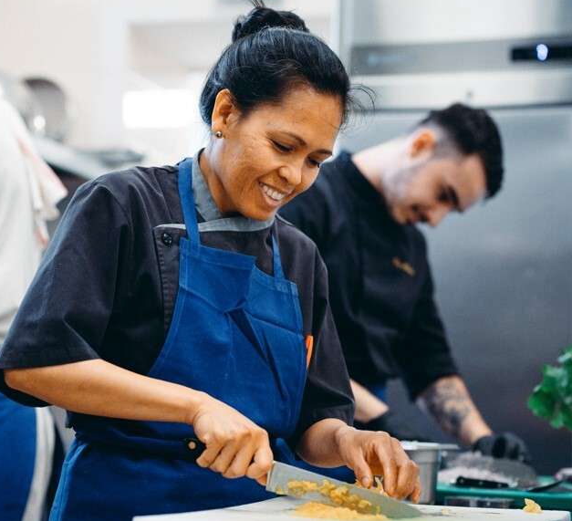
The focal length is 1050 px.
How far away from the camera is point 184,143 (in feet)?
21.5

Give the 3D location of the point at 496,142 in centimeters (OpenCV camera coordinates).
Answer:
(56, -31, 278)

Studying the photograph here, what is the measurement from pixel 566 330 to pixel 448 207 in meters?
0.71

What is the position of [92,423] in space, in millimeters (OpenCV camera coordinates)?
(-254, 215, 1385)

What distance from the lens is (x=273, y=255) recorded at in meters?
1.57

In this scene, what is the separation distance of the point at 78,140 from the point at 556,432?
320cm

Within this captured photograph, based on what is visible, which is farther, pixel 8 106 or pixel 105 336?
pixel 8 106

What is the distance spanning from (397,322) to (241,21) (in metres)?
1.38

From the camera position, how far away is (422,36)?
3388 mm

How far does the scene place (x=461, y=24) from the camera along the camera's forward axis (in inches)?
133

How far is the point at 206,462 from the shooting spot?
1.23 metres

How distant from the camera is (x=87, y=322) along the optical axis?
4.32ft

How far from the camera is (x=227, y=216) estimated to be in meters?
1.53

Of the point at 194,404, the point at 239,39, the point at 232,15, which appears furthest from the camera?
the point at 232,15

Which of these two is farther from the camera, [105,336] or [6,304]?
[6,304]

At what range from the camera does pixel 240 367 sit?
1.44 metres

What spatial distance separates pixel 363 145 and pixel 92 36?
2.69 m

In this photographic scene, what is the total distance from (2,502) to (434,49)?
2038 millimetres

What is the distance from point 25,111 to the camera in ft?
14.6

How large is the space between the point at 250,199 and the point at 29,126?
3.35 m

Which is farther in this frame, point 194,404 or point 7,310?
point 7,310

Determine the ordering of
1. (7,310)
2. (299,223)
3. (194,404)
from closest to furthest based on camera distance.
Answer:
(194,404) → (7,310) → (299,223)

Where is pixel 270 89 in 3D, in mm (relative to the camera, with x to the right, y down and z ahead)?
(-21, -234, 1447)
